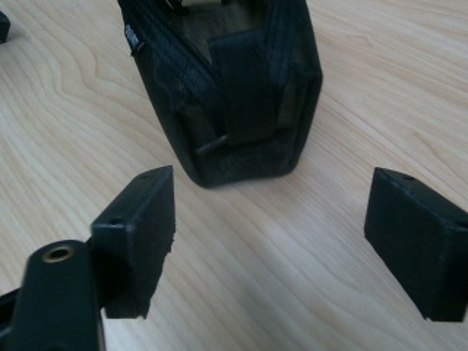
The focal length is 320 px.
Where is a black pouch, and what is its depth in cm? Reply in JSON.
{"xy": [225, 53], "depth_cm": 10.6}
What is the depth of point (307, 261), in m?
0.143
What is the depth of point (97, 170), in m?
0.181
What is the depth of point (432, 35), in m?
0.238
